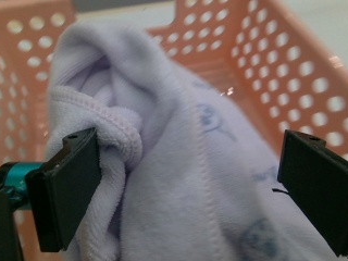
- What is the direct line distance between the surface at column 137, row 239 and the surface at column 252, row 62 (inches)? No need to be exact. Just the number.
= 7
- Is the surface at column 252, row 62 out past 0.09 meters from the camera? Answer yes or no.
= yes
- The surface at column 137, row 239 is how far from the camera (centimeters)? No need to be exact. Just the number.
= 9
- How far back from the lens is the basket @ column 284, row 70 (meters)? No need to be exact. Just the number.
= 0.18
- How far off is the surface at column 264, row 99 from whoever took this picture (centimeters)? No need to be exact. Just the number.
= 21
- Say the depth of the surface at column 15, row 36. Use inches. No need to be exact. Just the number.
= 7
